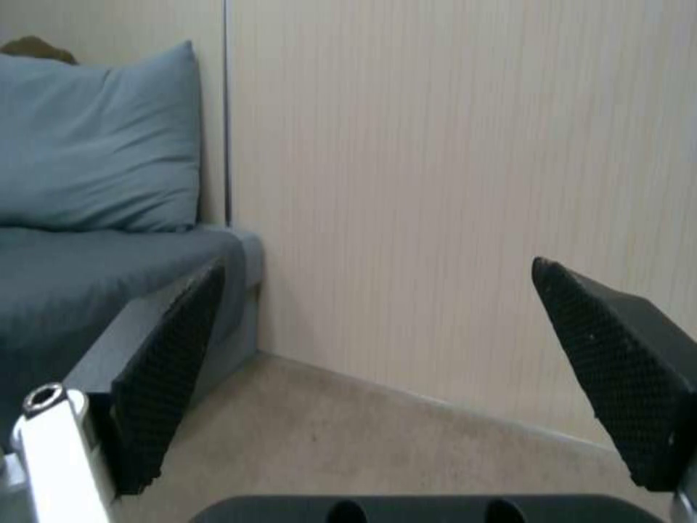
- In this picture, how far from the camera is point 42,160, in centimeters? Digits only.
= 86.8
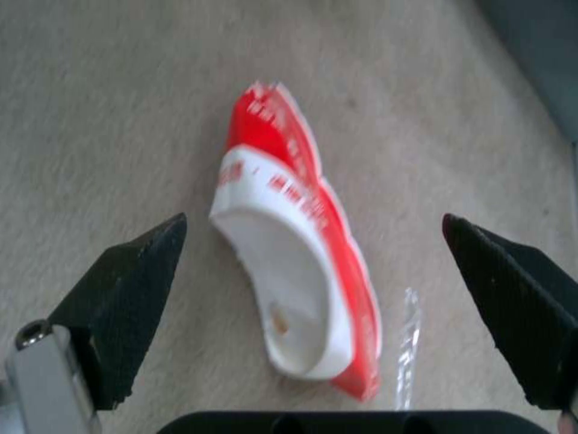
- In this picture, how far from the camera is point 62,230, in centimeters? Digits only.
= 14.6
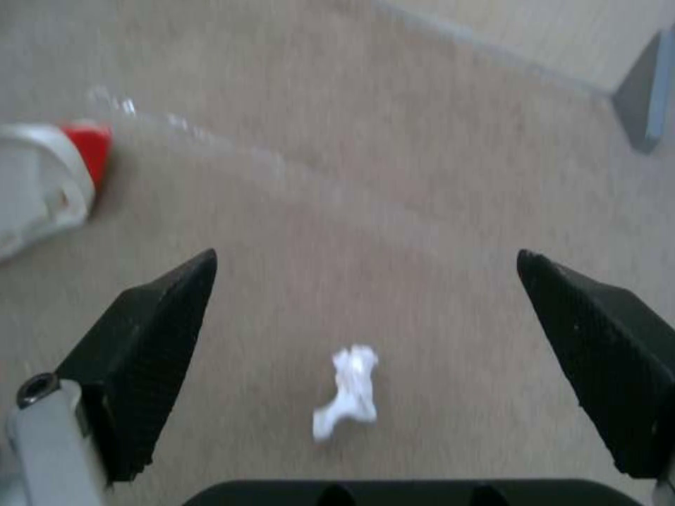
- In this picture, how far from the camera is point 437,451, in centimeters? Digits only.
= 32.8
